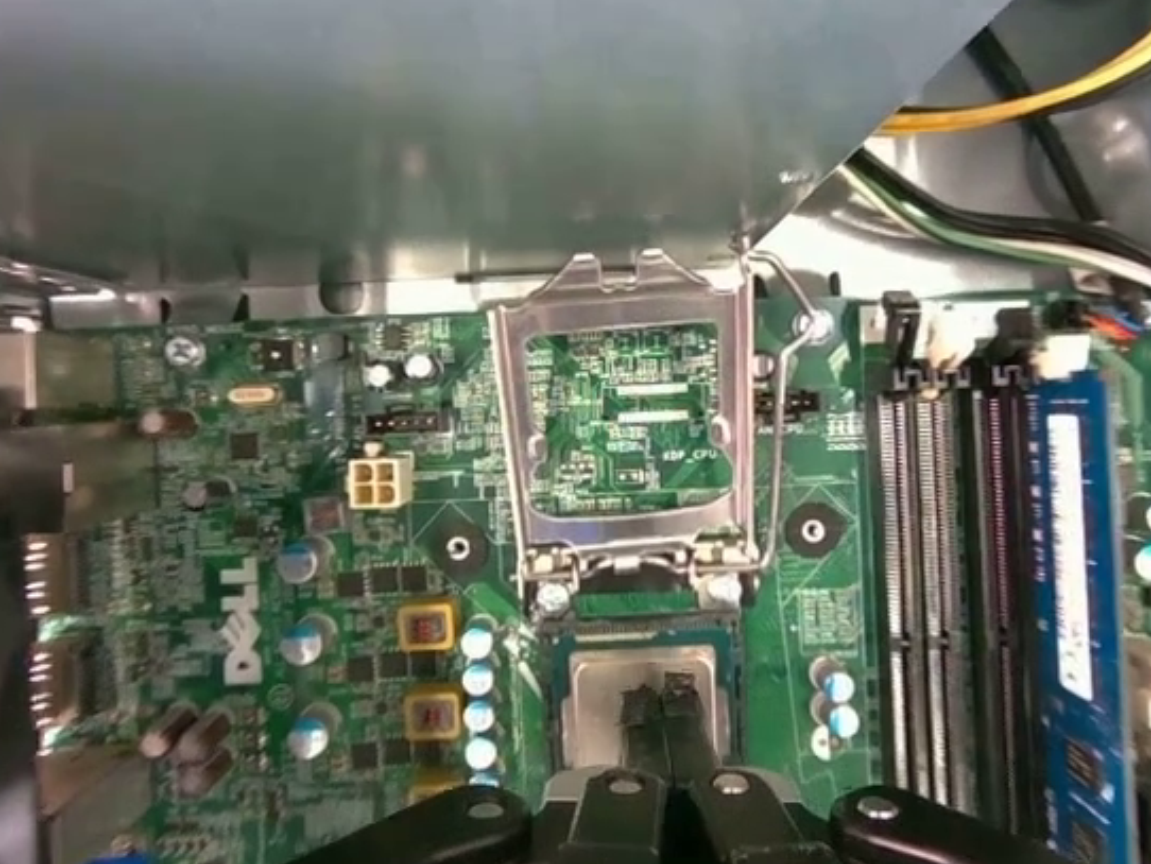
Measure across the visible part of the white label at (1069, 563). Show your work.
Actual size ~ 5.4 cm
Endpoints: (1063, 414), (1076, 694)
Apparent size = sqrt((1076 - 1063)**2 + (694 - 414)**2) = 280 px
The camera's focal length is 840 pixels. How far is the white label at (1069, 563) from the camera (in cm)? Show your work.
Depth = focal length * actual size / apparent size = 840 * 5.4 / 280 = 16.2 cm
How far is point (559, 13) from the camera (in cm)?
6.4
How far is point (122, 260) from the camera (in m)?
0.151
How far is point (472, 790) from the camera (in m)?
0.105
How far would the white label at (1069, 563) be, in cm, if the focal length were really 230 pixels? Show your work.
Depth = focal length * actual size / apparent size = 230 * 5.4 / 280 = 4.4 cm
